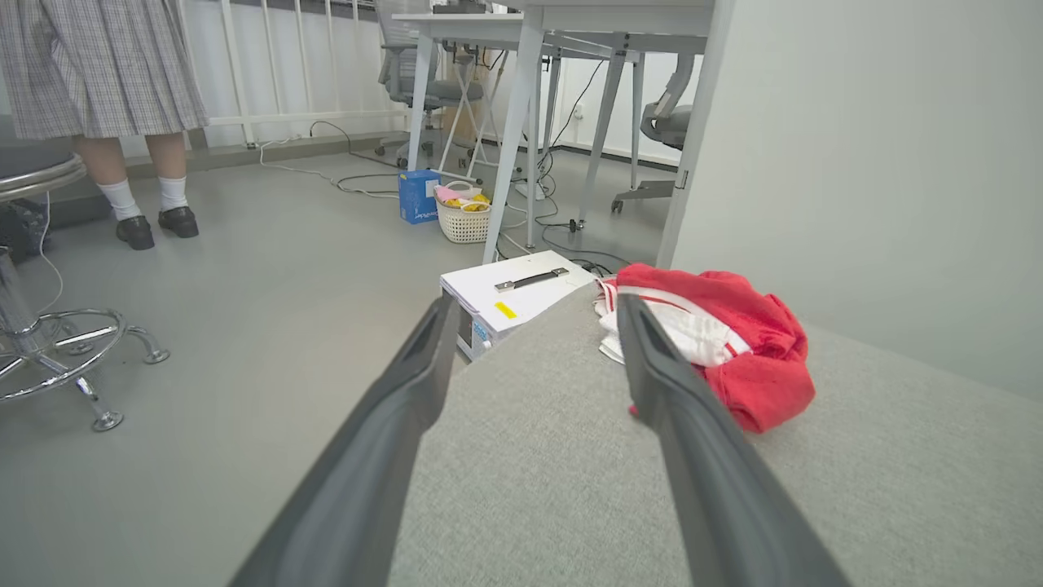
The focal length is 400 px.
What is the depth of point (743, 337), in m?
0.290
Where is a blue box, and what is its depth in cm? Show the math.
Position in the image: (418, 209)
Endpoints: (419, 169), (419, 222)
Size in the image = 222 - 169 = 53 px
True size ~ 21.3 cm
Distance from the camera = focal length * true size / size in the image = 400 * 21.3 / 53 = 160.8 cm
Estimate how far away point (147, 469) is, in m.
0.649
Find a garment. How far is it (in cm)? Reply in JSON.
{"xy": [754, 369], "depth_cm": 26.3}
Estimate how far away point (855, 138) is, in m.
0.542
